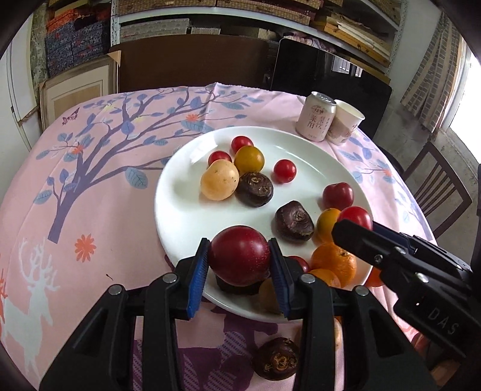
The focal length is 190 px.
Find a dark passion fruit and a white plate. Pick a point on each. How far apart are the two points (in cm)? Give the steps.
Dark passion fruit: at (294, 224), depth ≈ 17.3 cm
White plate: at (186, 219), depth ≈ 18.0 cm
Difference in the image plane ≈ 10.7 cm
Depth difference = 18.0 - 17.3 = 0.7 cm
Total distance = √(difference in the image plane² + depth difference²) = √(10.7² + 0.7²) = 10.7 cm
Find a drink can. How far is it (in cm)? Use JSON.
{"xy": [318, 113], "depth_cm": 29.1}
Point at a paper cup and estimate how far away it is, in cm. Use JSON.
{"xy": [348, 118], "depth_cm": 28.9}
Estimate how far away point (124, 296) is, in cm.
6.2
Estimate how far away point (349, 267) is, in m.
0.13
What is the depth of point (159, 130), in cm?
28.7
